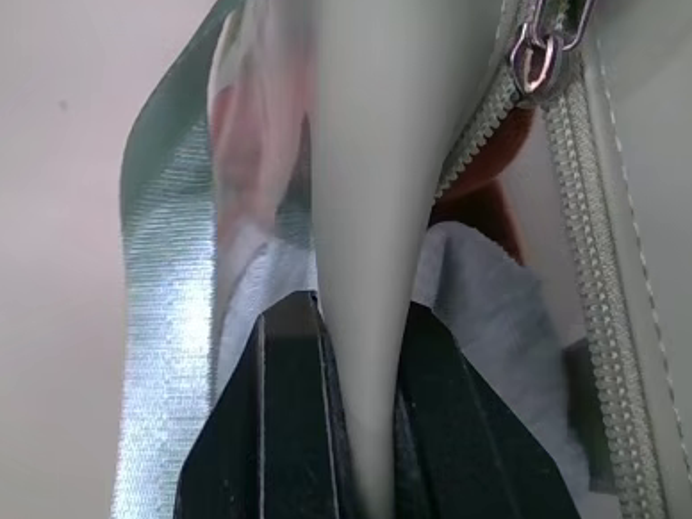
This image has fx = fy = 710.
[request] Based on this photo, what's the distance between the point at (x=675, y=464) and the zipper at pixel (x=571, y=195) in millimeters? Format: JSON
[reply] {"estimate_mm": 33}
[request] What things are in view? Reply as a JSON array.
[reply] ["black gripper jaws", "pale grey pouch or bag", "zip with metal pull", "shiny ribbed strap", "clear plastic", "whitish cloth-like material", "reddish-brown object"]
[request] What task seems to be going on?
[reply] Handling an open zipped bag
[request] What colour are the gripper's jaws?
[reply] The gripper's jaws are black.
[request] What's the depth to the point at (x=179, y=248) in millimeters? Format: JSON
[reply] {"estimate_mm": 132}
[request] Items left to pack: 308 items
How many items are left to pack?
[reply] There are 308 items left to pack.
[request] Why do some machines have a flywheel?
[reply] A flywheel stores rotational energy and helps keep the machine's speed steady.
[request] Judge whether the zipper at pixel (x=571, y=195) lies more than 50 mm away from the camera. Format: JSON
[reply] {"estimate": true}
